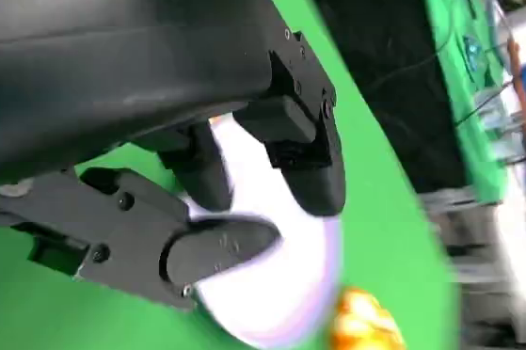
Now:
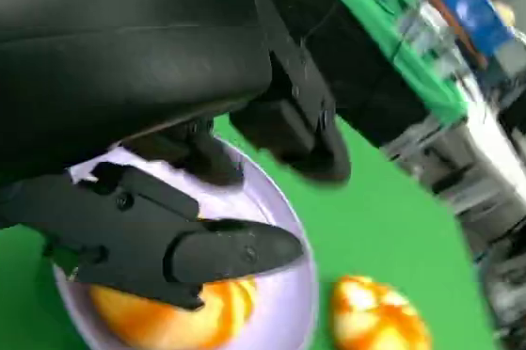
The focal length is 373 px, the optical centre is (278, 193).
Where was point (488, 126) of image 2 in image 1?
[519, 216]
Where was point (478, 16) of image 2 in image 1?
out of view
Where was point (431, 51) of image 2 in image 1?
[496, 129]
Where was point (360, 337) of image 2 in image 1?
[355, 338]
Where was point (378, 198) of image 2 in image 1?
[402, 239]
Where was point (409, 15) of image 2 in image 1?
[491, 92]
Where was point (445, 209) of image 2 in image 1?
[452, 272]
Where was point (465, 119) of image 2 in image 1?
[500, 202]
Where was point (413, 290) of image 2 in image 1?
[401, 325]
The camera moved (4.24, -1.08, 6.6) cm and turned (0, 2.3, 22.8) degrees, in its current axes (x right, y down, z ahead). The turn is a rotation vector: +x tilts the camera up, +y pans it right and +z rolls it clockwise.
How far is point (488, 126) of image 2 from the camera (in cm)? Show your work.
In image 1: (519, 216)
Lens distortion: small
With the camera's turn undone = (519, 216) rotated by (0, -2.3, -22.8) degrees = (489, 125)
Parallax in x = 489 - 488 = 1 px, too small to triangulate
Depth by eye ≈ 122.5 cm
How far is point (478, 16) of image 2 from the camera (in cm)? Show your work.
In image 1: out of view, so can't triangulate
Depth by eye ≈ 86.3 cm
